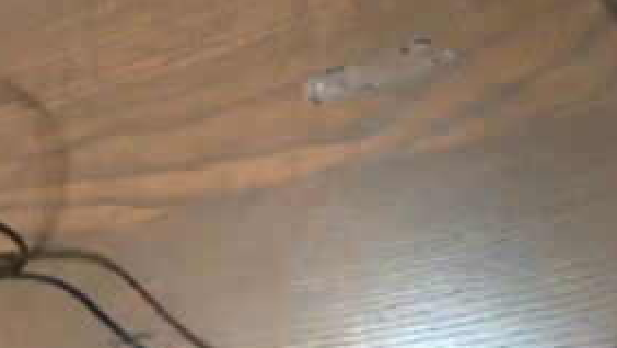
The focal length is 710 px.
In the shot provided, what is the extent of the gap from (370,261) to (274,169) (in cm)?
7.3

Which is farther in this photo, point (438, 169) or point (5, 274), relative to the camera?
point (5, 274)

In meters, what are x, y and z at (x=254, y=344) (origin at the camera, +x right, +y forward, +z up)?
(-0.030, 0.412, -0.098)

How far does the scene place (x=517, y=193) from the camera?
1.126ft

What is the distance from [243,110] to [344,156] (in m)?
0.064

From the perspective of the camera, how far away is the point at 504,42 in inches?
13.31

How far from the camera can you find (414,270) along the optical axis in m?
0.369

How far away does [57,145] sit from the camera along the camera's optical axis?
451 mm

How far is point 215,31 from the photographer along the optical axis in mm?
400

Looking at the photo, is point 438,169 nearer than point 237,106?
Yes

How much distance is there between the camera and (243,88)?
0.397m

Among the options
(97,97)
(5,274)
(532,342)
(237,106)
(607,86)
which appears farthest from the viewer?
(5,274)

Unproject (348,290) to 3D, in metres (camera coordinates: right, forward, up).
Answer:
(0.023, 0.384, -0.063)

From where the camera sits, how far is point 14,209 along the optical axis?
47.1 cm

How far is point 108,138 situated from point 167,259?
0.263 ft

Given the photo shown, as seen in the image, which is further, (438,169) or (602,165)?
(438,169)

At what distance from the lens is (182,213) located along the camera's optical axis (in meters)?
0.421

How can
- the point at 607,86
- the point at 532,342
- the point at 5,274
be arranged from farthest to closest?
the point at 5,274 > the point at 532,342 > the point at 607,86

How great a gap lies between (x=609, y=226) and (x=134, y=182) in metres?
0.268

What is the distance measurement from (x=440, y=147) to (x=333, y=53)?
2.96 inches

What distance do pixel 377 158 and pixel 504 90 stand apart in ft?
0.243

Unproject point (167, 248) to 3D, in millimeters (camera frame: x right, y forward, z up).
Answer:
(-82, 428, -44)

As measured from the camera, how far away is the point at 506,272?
0.349 m
